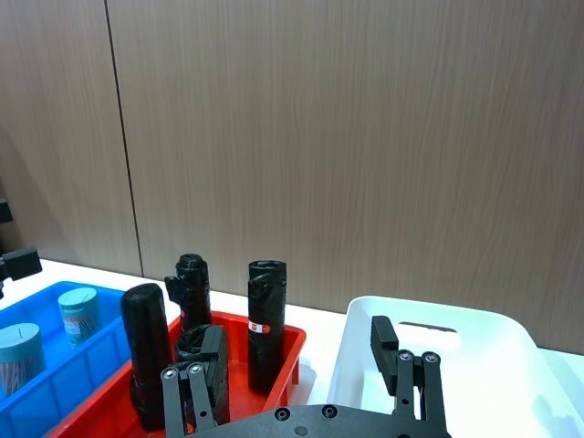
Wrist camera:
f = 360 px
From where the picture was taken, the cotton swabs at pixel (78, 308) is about 49.2 cm away.
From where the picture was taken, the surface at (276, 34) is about 52.3 cm away.
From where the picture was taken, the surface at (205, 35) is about 55.7 cm away.
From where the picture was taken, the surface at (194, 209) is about 65.7 cm away.
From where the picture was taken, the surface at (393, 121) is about 50.8 cm away.
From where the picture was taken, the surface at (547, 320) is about 52.3 cm away.
